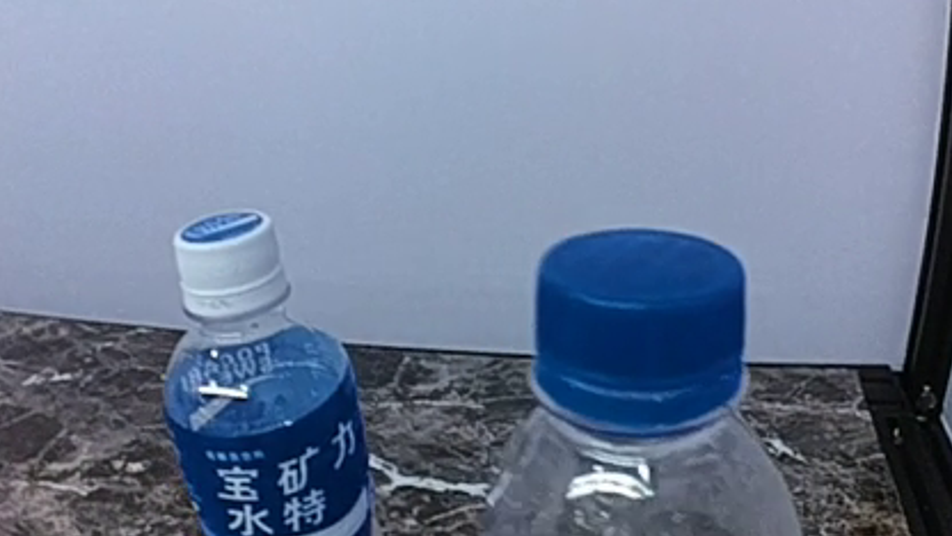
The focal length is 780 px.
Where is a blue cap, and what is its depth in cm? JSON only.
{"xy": [641, 308], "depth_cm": 9.8}
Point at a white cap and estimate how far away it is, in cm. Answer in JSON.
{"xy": [229, 269], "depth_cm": 19.7}
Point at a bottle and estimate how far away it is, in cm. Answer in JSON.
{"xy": [266, 427], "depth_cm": 20.0}
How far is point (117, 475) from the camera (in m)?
0.408
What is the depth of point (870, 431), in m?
0.454
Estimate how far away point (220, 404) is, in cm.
20.2
